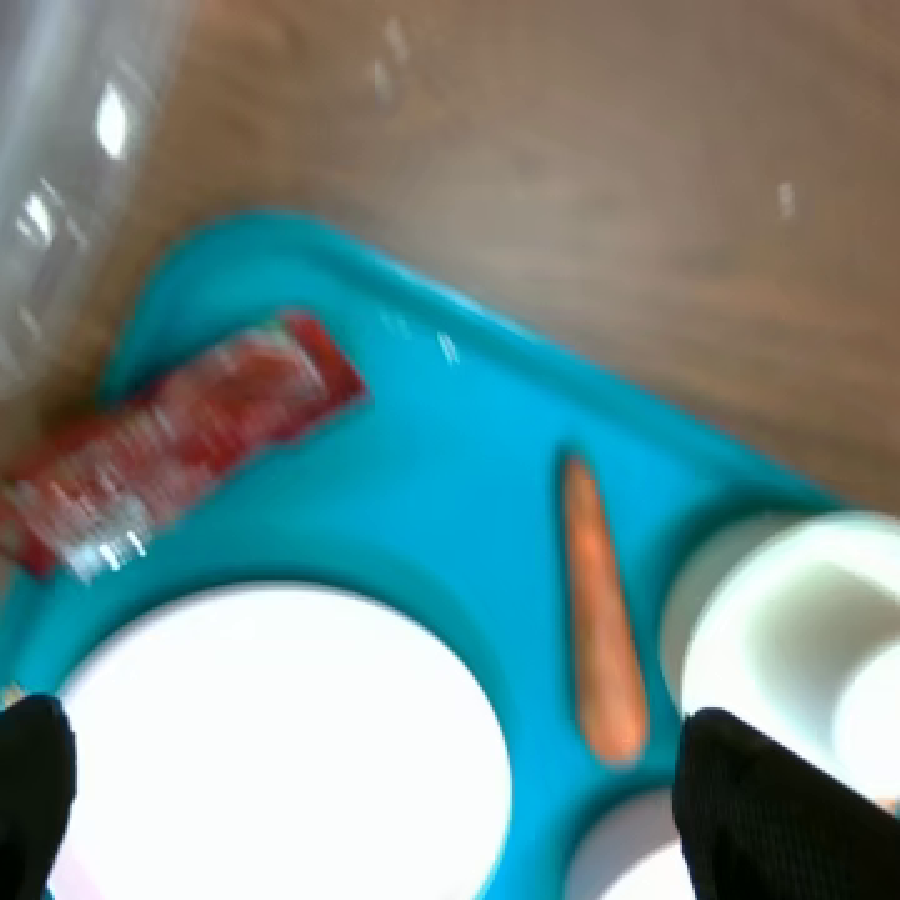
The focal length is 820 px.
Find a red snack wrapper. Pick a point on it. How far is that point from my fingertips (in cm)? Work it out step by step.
Where the fingertips would meet: pixel (369, 739), depth ≈ 9.5 cm
Red snack wrapper: pixel (93, 491), depth ≈ 27.8 cm
Forward = object depth - fingertip depth = 27.8 - 9.5 = 18.3 cm
Right of the fingertips ≈ -9.6 cm
Down from the fingertips ≈ -2.0 cm
Straight-line distance = sqrt(forward^2 + right^2 + down^2) = sqrt(18.3^2 + (-9.6)^2 + (-2.0)^2) = 20.8 cm
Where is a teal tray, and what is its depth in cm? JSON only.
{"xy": [401, 511], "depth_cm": 31.9}
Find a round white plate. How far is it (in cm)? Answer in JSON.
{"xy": [293, 748], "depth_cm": 32.9}
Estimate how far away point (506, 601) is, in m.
0.332
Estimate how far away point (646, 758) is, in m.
0.356
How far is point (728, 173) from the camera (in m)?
0.309
